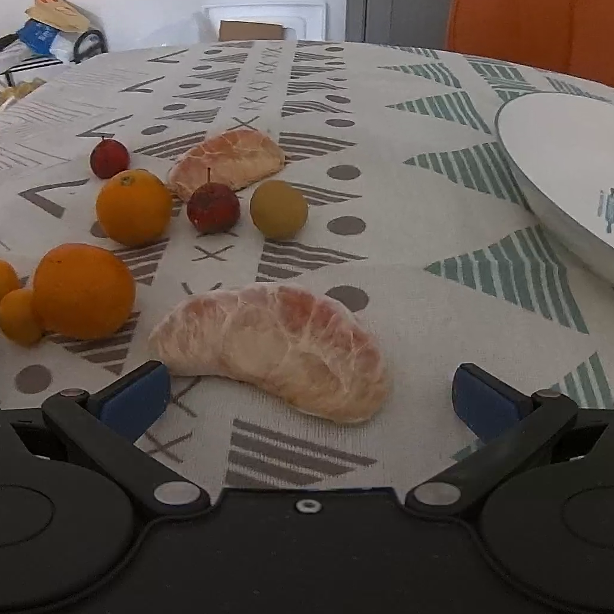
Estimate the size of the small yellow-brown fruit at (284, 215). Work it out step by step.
True size ~ 2.8 cm
Edge pixels: (257, 188), (299, 230)
Apparent size = sqrt((299 - 257)**2 + (230 - 188)**2) = 59 px
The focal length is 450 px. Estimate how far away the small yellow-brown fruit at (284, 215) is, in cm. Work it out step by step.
Depth = focal length * true size / apparent size = 450 * 2.8 / 59 = 21.4 cm
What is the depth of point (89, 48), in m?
1.476
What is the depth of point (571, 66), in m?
0.609
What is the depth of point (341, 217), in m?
0.221
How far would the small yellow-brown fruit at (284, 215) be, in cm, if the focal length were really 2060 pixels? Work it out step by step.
Depth = focal length * true size / apparent size = 2060 * 2.8 / 59 = 97.8 cm
